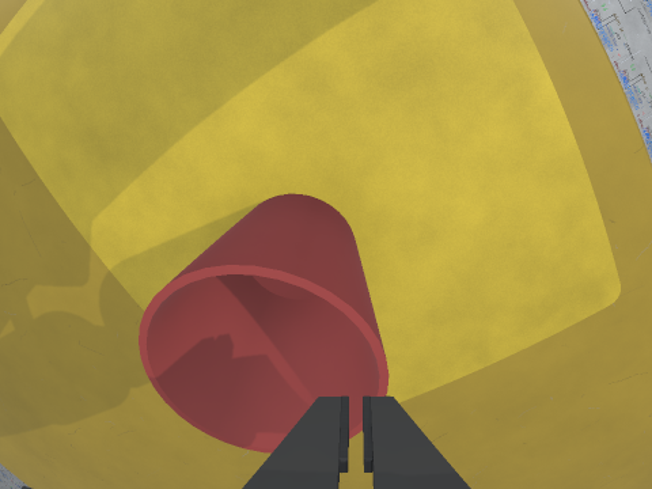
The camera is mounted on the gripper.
**Question:** Say which is more distant from the camera: point x=508, y=265 or point x=147, y=385. Tell me briefly.
**Answer:** Point x=147, y=385 is further.

**Question:** Is point x=151, y=454 further away from the camera than point x=386, y=251? Yes or no?
**Answer:** yes

**Question:** camera to the cup at pixel x=265, y=328 distance pls
Give it in metres. No need to be exact. Tell me briefly.
**Answer:** 0.21 m or so.

**Question:** Depth reading at point x=580, y=292? Give it in metres. No need to be exact. Tell me briefly.
**Answer:** Roughly 0.22 m.

